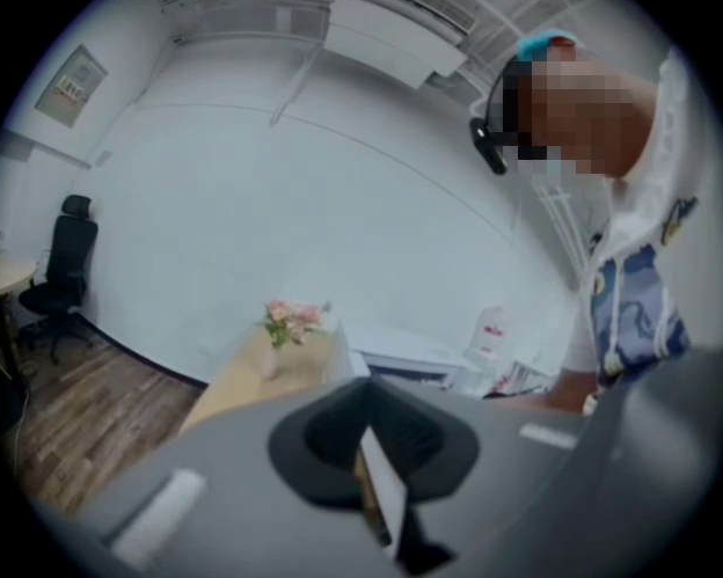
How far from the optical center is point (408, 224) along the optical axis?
125.0cm

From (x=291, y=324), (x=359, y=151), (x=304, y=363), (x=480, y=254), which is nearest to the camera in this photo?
(x=291, y=324)

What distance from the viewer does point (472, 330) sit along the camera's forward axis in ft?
5.19

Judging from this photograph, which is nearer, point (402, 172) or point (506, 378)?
point (402, 172)

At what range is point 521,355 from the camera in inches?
80.06

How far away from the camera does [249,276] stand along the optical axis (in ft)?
3.26

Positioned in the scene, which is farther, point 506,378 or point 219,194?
point 506,378

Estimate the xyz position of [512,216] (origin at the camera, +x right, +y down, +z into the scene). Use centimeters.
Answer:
(182.1, -89.5, 162.1)

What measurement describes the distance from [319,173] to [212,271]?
94.6 cm

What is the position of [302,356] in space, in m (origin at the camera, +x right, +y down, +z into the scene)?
(-0.264, 0.302, 0.734)

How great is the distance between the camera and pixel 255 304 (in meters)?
1.02

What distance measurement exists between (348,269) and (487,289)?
4.787 feet

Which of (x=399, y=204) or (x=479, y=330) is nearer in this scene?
(x=399, y=204)

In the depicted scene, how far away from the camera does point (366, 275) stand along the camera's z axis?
1203mm

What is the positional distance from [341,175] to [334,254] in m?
0.55

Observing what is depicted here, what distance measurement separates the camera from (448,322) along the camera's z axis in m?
1.47

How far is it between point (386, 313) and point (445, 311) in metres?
0.58

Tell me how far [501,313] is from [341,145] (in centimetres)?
200.5

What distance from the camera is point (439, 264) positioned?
1.37 meters

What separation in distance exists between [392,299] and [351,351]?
3.127 ft

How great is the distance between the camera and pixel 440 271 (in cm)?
138.0

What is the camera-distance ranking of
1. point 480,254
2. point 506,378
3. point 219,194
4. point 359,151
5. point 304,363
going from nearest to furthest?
point 304,363, point 219,194, point 359,151, point 480,254, point 506,378

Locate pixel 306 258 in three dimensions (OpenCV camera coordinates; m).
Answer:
(-0.351, -0.193, 1.081)
